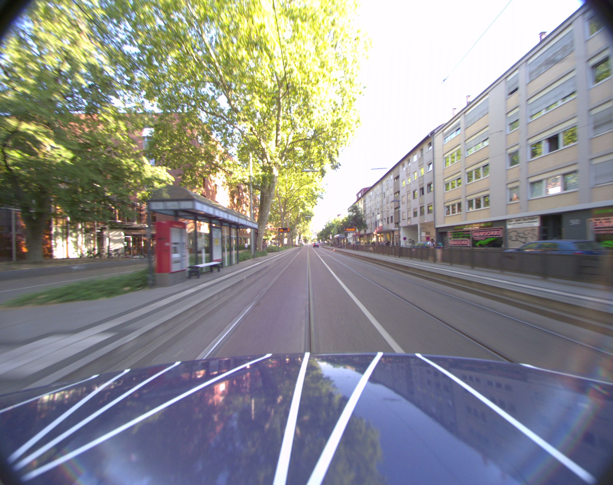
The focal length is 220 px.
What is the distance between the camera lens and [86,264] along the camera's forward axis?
43.7 feet

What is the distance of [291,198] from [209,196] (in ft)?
53.7

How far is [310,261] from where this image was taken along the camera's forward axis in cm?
1897

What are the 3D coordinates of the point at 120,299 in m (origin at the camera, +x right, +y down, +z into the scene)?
(-5.14, 1.49, 5.91)

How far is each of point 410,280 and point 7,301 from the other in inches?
532

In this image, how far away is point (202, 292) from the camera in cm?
619

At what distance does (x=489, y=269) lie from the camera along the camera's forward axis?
8590mm

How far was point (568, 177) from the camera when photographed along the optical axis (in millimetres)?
13604

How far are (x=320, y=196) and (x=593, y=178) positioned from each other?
39.4 m

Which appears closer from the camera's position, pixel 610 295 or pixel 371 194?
pixel 610 295

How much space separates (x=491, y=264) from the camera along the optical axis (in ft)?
27.8

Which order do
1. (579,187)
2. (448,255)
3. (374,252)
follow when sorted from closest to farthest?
(448,255)
(579,187)
(374,252)

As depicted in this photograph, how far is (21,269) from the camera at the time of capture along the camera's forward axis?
10646mm

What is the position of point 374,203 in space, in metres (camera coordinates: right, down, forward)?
(16.40, -10.15, 52.72)

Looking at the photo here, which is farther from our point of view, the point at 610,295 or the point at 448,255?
the point at 448,255

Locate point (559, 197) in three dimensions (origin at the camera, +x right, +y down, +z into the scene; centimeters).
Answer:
(1616, -302, 1380)

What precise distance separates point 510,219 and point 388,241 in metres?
29.2

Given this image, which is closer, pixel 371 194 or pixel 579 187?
pixel 579 187

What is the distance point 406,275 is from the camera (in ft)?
33.2

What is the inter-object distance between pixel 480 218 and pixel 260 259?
20687 millimetres

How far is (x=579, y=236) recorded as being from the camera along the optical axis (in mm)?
12947

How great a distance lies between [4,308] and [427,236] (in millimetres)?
35854

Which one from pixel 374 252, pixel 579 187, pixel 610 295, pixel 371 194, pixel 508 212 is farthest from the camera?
pixel 371 194
